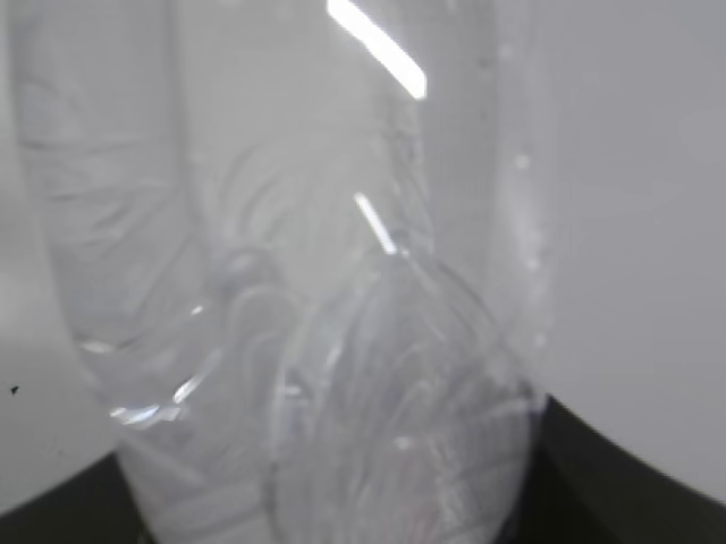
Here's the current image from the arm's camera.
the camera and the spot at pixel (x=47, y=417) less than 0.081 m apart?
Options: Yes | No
No
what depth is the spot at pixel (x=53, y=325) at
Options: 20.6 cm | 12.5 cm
20.6 cm
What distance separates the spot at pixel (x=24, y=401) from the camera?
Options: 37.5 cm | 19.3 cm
19.3 cm
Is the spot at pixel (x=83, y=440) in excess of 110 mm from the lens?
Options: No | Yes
Yes
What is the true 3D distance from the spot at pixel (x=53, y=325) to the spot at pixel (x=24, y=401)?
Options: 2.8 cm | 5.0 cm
2.8 cm
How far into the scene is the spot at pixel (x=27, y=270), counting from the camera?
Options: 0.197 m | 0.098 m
0.197 m
